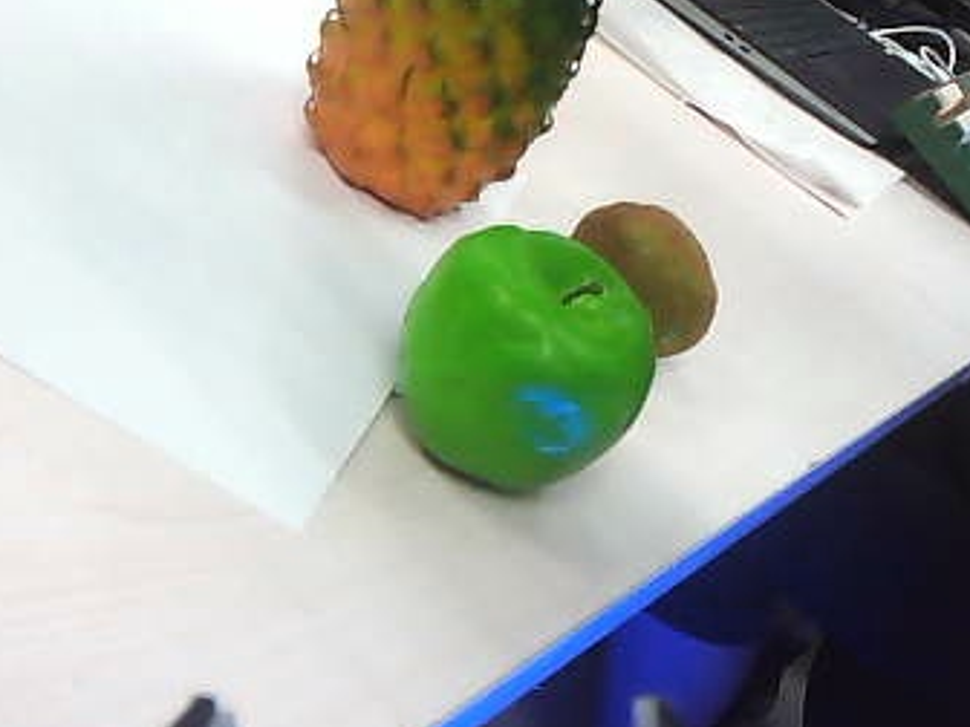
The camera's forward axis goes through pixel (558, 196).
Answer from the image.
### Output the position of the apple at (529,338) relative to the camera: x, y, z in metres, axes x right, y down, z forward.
(-0.008, 0.041, 0.381)

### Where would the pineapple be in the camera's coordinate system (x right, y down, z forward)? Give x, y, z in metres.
(-0.037, -0.067, 0.497)

